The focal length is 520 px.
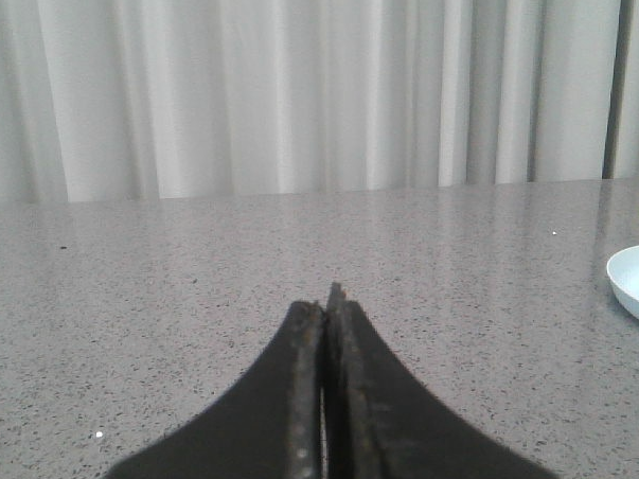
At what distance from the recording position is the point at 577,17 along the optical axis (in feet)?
2.323

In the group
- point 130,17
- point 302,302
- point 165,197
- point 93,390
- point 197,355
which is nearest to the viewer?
point 302,302

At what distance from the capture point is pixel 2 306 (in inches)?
16.69

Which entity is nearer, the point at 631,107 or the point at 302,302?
the point at 302,302

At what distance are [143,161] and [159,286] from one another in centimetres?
36.3

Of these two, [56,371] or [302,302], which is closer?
[302,302]

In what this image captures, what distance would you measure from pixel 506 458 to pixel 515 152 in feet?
2.483

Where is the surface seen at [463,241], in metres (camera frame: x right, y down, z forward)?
(0.146, 0.002, 0.527)

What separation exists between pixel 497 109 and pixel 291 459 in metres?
0.762

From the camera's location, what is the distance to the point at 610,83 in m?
0.730

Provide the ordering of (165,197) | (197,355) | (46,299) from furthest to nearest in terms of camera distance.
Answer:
(165,197)
(46,299)
(197,355)

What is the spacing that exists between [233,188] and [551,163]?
0.479 metres

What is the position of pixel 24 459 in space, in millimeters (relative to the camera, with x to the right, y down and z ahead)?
(-140, 105, 255)

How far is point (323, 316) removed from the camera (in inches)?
4.73

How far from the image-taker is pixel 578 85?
73.5 centimetres

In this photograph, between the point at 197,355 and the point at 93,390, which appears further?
the point at 197,355

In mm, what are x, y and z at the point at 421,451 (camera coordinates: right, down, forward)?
(12, 26, 64)

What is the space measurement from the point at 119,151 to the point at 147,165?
4.4 cm

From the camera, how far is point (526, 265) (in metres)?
0.458

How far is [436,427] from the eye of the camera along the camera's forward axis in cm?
7.1

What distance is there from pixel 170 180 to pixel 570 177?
0.591 m

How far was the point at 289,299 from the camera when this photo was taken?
1.353 ft

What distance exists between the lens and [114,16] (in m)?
0.702
